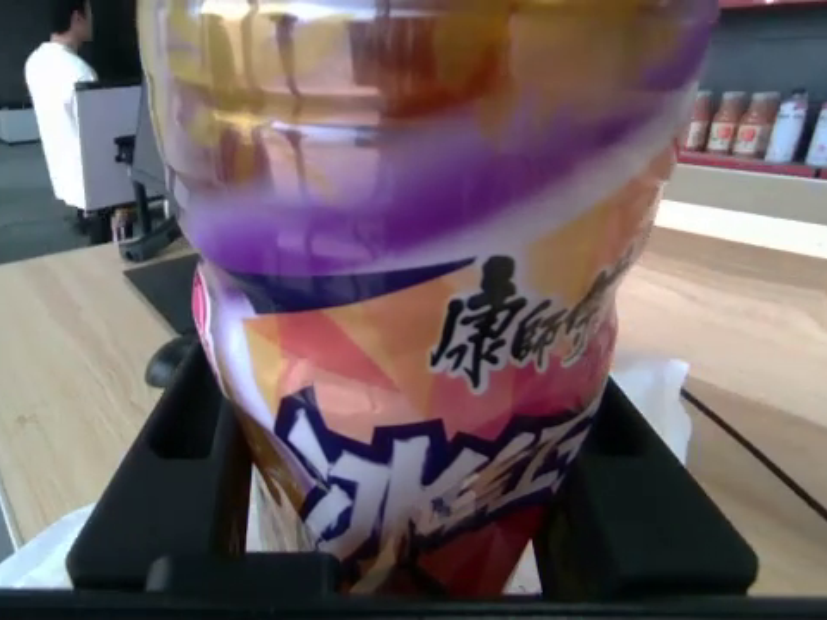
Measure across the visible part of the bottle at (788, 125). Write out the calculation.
Actual size: about 20.2 cm
Edge pixels: (778, 162), (800, 87)
Size in the image = sqrt((800 - 778)^2 + (162 - 87)^2) = 78 px
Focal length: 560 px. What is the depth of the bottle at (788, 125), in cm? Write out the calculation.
Depth = focal length * actual size / size in the image = 560 * 20.2 / 78 = 145.0 cm
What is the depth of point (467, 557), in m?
0.083
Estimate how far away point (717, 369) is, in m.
0.467
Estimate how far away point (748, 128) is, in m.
1.521
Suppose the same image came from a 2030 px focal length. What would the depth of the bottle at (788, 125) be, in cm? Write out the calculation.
Depth = focal length * actual size / size in the image = 2030 * 20.2 / 78 = 525.7 cm
